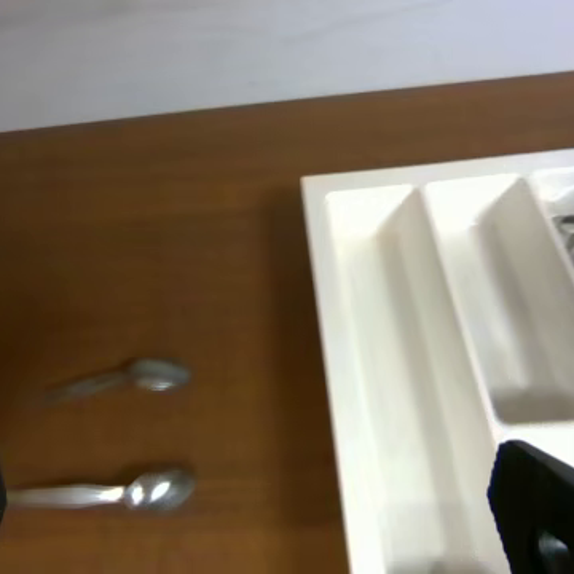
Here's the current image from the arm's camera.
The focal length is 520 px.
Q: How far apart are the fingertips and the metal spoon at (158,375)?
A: 0.304 m
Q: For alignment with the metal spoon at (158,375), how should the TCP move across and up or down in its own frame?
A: left: 0.069 m / down: 0.158 m
